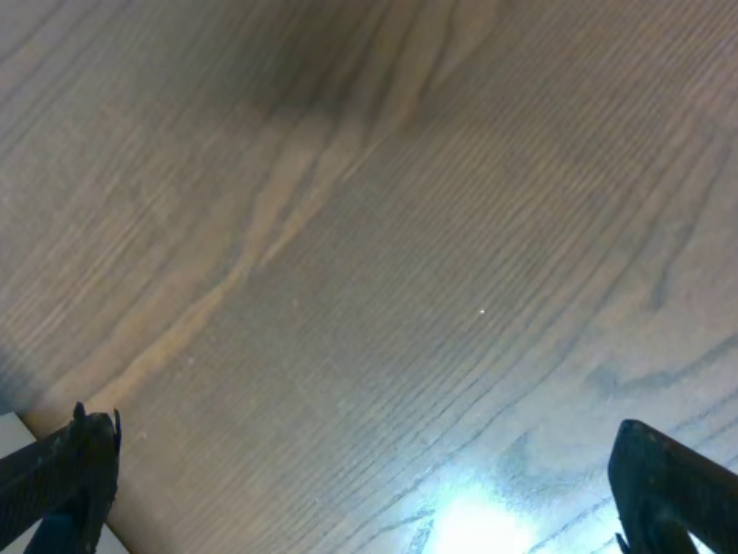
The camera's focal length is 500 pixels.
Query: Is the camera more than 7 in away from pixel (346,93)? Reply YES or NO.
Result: YES
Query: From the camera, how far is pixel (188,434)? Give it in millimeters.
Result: 325
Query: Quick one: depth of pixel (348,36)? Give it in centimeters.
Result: 31
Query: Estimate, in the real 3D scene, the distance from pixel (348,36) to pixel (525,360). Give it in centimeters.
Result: 22
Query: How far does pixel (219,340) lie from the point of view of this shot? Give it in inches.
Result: 13
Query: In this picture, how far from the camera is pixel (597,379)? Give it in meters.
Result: 0.28
